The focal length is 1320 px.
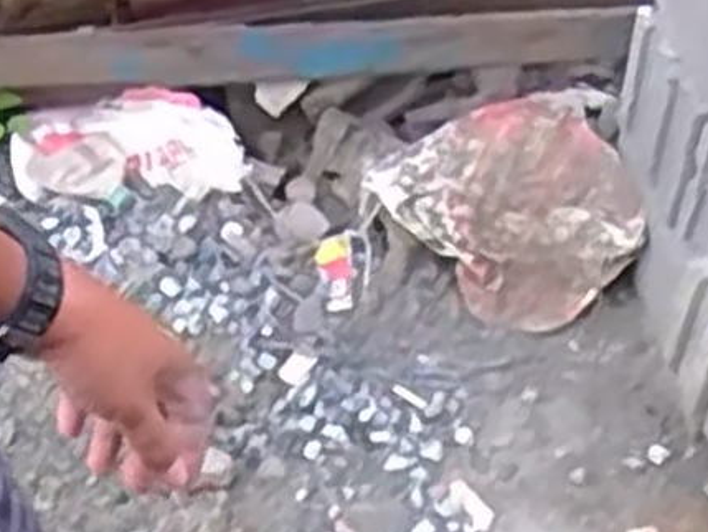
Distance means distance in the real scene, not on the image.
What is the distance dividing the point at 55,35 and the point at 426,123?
52.0cm

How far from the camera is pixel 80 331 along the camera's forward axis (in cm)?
65.6

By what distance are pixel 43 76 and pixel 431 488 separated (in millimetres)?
726

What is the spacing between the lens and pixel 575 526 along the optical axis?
1.54 metres

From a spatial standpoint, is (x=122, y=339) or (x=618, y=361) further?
(x=618, y=361)

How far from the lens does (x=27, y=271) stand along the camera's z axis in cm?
63.8

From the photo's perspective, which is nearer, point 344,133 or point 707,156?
point 707,156

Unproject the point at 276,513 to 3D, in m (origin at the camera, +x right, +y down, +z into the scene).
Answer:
(-0.090, 0.287, 1.551)

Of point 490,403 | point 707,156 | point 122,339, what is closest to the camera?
point 122,339

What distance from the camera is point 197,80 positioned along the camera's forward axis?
5.825 ft

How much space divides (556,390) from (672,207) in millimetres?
277

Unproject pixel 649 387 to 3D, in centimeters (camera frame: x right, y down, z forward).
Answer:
(37.6, 15.4, 168.1)

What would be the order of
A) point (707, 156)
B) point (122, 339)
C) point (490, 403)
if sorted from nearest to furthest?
point (122, 339) < point (707, 156) < point (490, 403)

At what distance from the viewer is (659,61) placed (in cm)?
154.5

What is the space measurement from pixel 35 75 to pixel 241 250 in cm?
35.3

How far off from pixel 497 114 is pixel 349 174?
215 millimetres

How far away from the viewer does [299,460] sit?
158.1 cm

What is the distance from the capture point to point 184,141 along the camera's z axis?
5.819 ft

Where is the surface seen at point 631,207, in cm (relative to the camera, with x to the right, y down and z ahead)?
(35.5, -7.5, 168.4)

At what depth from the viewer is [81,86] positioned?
1.74 metres

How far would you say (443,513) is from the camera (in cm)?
155.0

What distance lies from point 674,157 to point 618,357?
0.31 meters

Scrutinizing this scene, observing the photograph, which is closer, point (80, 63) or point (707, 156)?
point (707, 156)
